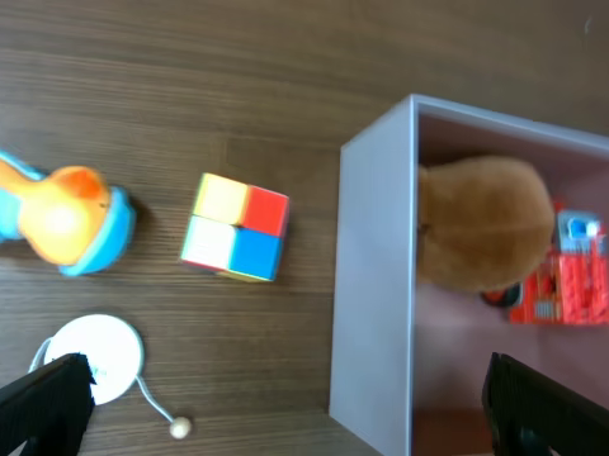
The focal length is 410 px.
If I exchange the positions of the colour cube at (234,238) and the brown plush toy, which way does the brown plush toy travel in this photo, right or left?
Options: left | right
left
Would the brown plush toy get closer to the centre if the camera's view shifted right?
Options: yes | no
yes
